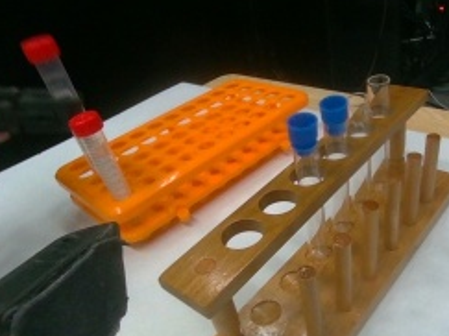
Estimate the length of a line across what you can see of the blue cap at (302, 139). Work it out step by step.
Actual size ≈ 2.2 cm
Edges: (302, 113), (302, 154)
Size in pixels = 154 - 113 = 41 px
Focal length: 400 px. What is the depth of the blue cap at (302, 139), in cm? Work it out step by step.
Distance = focal length * actual size / size in pixels = 400 * 2.2 / 41 = 21.5 cm
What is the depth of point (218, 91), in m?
0.478
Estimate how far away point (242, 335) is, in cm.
22.8
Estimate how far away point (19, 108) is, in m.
0.280
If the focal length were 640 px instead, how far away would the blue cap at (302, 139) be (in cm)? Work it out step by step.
Distance = focal length * actual size / size in pixels = 640 * 2.2 / 41 = 34.3 cm
